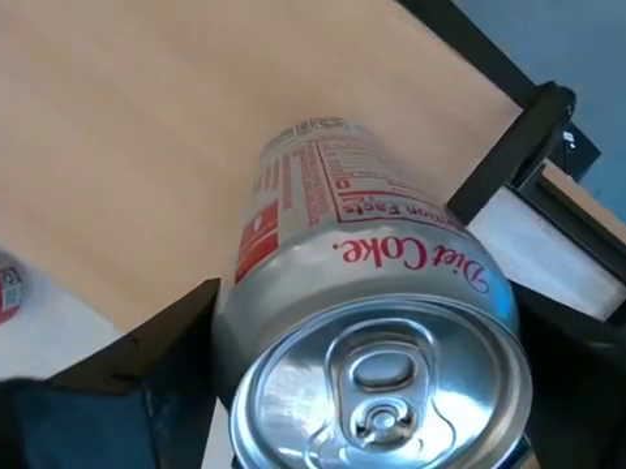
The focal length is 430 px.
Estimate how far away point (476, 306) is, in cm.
7.2
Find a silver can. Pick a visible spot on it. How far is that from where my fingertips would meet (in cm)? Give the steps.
Where the fingertips would meet: pixel (361, 303), depth ≈ 10.9 cm
Silver can: pixel (372, 377), depth ≈ 7.6 cm
Ahead = object depth - fingertip depth = 7.6 - 10.9 = -3.3 cm
Right of the fingertips ≈ -0.1 cm
Down from the fingertips ≈ 0.8 cm
Distance = √(ahead² + right² + down²) = √((-3.3)² + (-0.1)² + 0.8²) = 3.4 cm
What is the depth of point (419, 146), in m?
0.19
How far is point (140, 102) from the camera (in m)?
0.19
